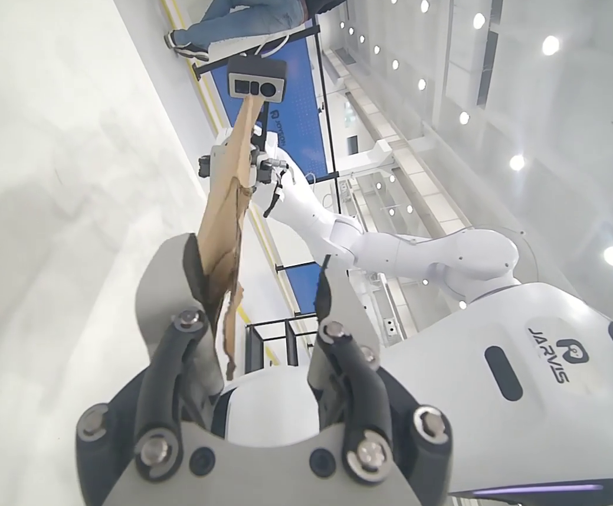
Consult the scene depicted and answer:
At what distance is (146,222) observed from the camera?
395 millimetres

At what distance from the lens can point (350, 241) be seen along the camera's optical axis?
2.022ft

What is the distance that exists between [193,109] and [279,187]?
248.5cm

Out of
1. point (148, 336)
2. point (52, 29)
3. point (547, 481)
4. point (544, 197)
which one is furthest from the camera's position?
point (544, 197)

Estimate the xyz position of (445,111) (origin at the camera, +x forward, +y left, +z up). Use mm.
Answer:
(4676, -2140, 2193)

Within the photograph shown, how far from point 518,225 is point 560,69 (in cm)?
181.0

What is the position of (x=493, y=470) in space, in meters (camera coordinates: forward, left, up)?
(0.341, -0.226, -0.261)

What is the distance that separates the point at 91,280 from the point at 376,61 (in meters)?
6.902

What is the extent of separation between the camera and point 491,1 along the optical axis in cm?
333.4

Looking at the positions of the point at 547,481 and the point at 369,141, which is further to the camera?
the point at 369,141

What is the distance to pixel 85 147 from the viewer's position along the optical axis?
0.970 feet

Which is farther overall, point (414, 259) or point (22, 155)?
point (414, 259)

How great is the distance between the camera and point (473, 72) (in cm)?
394.9

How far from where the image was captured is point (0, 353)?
16.4 cm

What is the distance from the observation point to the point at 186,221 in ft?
1.774

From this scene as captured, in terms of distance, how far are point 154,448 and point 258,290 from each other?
334.0cm

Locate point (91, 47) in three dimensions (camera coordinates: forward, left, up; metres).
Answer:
(0.330, 0.284, 0.277)

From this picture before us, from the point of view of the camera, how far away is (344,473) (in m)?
0.055

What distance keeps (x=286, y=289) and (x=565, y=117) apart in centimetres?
370.5

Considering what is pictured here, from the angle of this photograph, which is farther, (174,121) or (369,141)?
(369,141)

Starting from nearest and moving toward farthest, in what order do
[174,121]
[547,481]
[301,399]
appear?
[547,481], [301,399], [174,121]

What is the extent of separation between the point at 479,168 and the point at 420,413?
5.118 metres

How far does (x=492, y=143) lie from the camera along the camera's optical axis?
405.4 centimetres
